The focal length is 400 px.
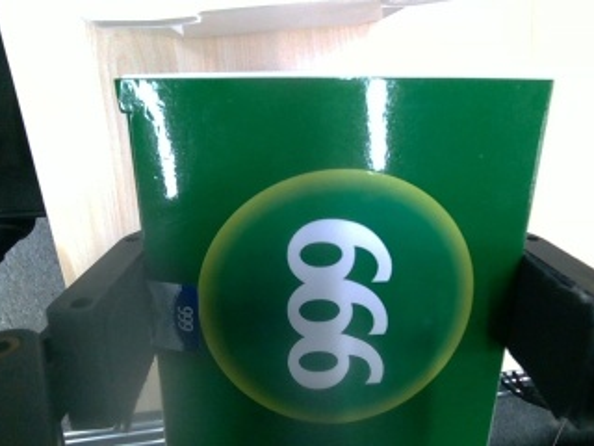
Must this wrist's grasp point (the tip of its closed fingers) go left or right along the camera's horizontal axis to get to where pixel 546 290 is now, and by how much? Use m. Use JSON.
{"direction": "right", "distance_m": 0.038}

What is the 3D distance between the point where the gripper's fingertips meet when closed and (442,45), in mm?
232

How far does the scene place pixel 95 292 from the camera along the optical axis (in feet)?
0.222

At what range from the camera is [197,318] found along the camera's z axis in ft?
0.261

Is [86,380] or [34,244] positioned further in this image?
[34,244]

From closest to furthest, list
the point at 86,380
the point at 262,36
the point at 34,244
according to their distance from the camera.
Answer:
the point at 86,380 → the point at 262,36 → the point at 34,244

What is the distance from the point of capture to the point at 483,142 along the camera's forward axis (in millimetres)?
71

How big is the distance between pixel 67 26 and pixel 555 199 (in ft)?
1.231

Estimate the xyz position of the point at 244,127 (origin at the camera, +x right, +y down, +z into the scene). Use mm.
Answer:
(-9, -17, 70)

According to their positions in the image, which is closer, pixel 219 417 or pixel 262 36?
pixel 219 417

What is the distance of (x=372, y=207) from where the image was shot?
0.073 metres

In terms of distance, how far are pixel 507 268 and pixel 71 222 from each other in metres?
0.296

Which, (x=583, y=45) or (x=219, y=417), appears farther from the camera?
(x=583, y=45)

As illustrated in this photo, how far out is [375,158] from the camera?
0.071 meters

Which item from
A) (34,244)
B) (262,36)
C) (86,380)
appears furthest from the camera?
(34,244)

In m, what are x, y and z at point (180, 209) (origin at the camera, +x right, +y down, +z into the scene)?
(-0.022, -0.003, 0.074)

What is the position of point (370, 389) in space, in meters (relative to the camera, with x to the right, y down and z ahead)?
(0.015, 0.034, 0.082)

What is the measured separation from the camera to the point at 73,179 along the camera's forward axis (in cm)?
28.3

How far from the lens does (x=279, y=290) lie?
0.077 m

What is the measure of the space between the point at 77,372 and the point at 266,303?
34mm

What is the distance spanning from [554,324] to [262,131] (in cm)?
6.2

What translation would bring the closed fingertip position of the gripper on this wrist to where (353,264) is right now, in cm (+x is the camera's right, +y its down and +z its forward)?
(0.3, 0.1, -3.7)

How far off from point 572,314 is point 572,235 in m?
0.319

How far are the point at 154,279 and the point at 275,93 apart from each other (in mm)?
43

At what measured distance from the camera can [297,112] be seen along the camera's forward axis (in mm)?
69

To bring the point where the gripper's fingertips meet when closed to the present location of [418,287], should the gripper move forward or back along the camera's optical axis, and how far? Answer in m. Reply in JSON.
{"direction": "back", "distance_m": 0.035}

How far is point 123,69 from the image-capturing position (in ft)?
0.873
